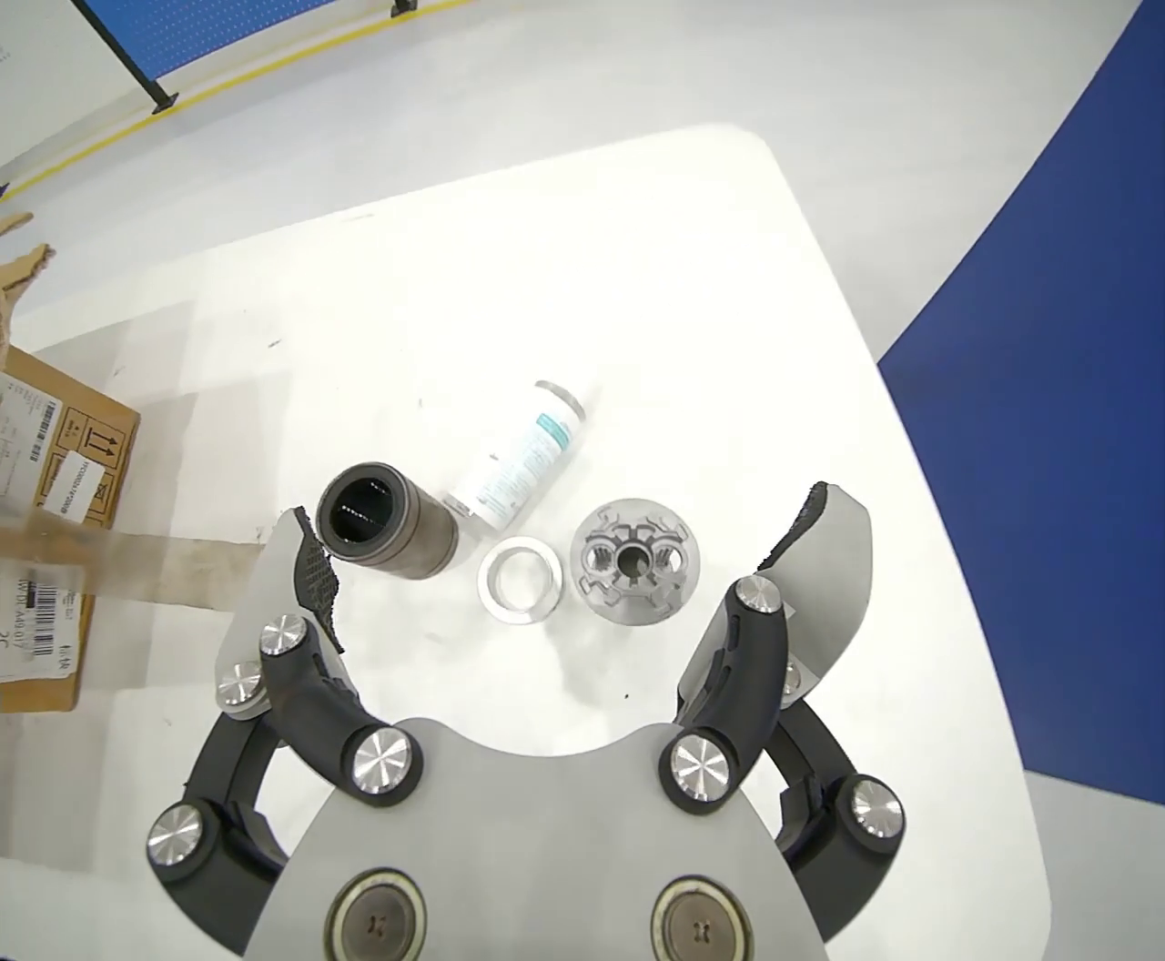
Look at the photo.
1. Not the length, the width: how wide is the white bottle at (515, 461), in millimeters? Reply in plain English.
Something like 34 mm.
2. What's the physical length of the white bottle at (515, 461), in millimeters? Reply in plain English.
Around 91 mm, longest side.
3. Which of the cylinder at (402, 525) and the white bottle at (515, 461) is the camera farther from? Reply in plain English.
The white bottle.
